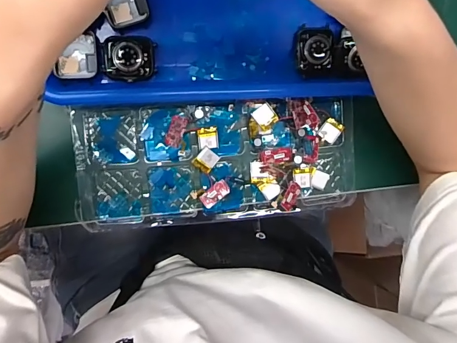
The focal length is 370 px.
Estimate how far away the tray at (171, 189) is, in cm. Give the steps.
Endpoints: (77, 170), (353, 157)
Physical span ≈ 26.4 cm
Span in the image = √((353 - 77)² + (170 - 157)²) = 276 px
Distance = focal length × physical span / span in the image = 370 × 26.4 / 276 = 35.4 cm
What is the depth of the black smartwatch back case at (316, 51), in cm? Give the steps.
Endpoints: (314, 27), (314, 76)
Physical span ≈ 4.5 cm
Span in the image = 76 - 27 = 49 px
Distance = focal length × physical span / span in the image = 370 × 4.5 / 49 = 34.0 cm
